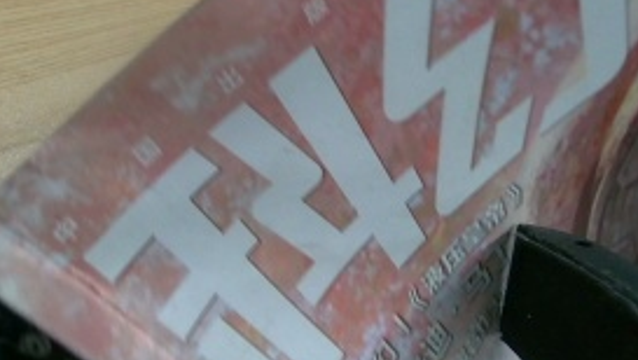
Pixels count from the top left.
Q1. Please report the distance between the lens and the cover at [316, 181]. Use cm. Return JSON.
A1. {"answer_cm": 7.2}

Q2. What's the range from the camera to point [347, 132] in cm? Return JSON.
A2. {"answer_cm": 7.4}

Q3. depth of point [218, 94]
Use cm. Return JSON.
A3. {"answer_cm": 6.4}

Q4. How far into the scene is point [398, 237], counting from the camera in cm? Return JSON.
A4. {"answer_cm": 8.1}

